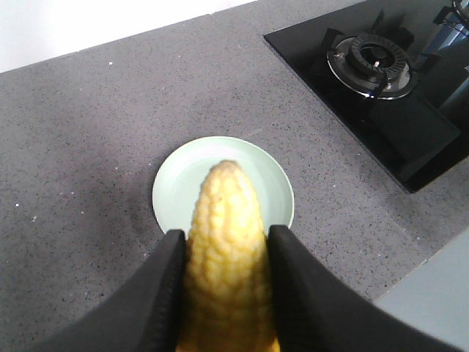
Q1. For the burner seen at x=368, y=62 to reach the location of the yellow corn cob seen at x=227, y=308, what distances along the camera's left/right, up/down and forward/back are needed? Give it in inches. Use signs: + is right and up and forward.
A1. (-10.3, -8.6, -22.8)

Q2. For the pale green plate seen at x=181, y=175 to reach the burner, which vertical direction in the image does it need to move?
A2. up

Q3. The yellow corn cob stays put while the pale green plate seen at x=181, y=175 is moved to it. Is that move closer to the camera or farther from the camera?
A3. closer

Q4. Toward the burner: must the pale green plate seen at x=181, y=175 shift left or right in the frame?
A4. right

